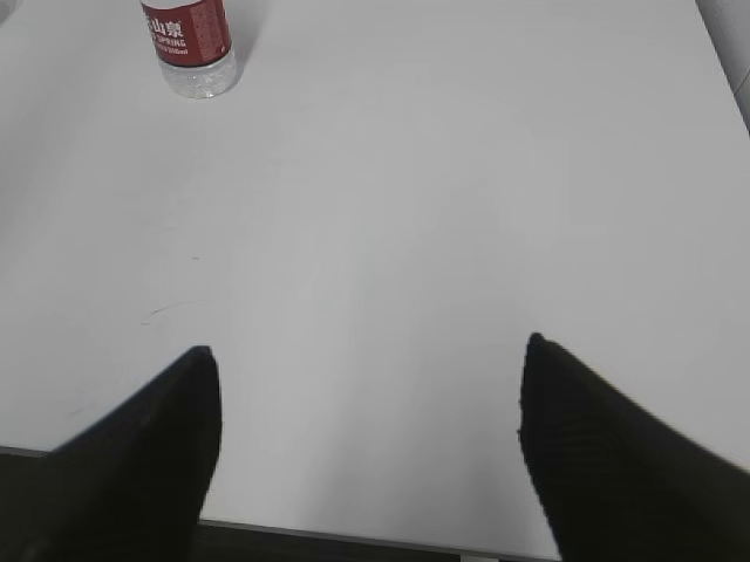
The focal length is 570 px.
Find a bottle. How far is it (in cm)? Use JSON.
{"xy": [189, 29], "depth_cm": 45.0}
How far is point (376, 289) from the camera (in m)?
0.396
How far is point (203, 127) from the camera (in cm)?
48.8
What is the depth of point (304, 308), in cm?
38.5
